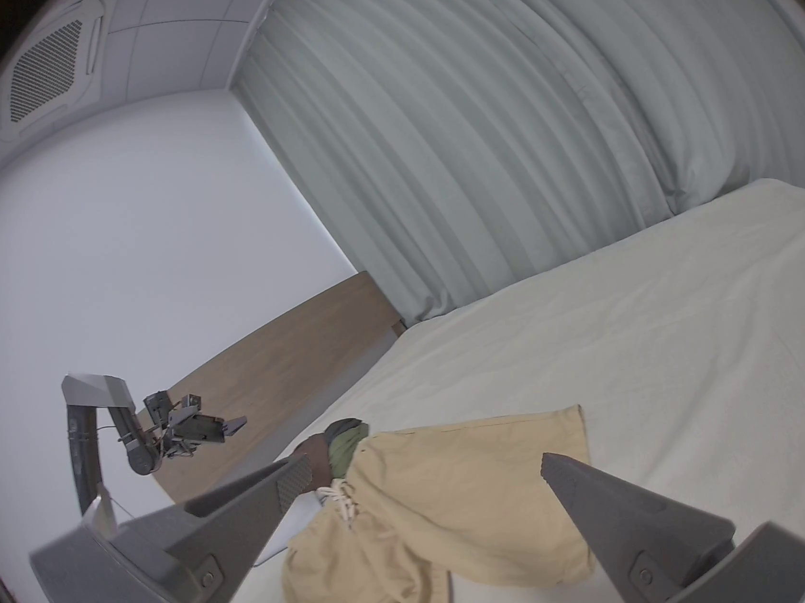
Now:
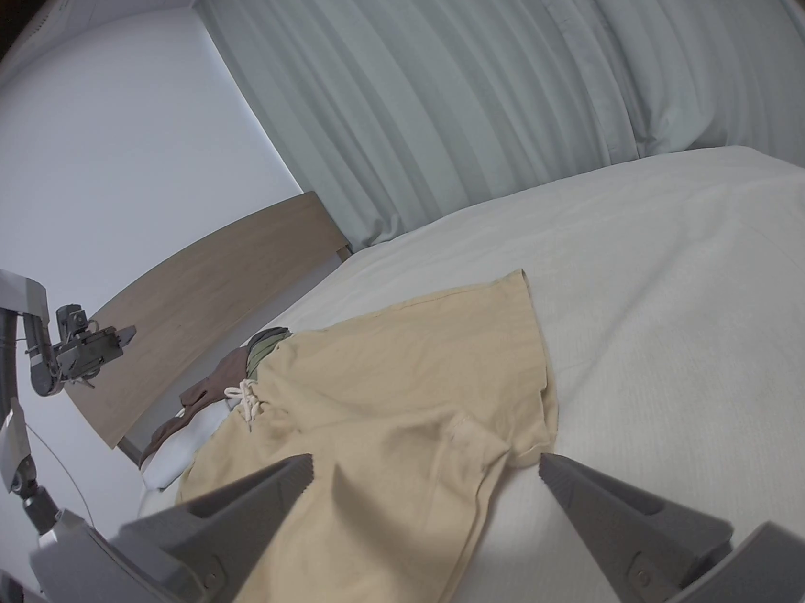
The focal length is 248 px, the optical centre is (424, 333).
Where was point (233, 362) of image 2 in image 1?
[313, 450]
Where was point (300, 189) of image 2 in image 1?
[354, 270]
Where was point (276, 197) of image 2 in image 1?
[333, 279]
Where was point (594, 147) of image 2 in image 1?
[627, 211]
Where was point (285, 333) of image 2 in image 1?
[362, 426]
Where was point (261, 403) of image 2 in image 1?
[356, 505]
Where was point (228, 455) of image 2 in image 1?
[333, 550]
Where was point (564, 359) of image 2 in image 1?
hidden
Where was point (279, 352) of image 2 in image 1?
[365, 456]
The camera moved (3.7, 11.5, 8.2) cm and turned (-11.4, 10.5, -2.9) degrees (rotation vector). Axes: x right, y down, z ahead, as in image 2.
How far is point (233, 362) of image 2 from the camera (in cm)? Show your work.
Same point in image 1: (313, 450)
Lens distortion: too large to triangulate
Depth by eye ≈ 51.2 cm
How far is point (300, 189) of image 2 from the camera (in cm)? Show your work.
Same point in image 1: (354, 270)
Lens distortion: too large to triangulate
Depth by eye ≈ 124.5 cm
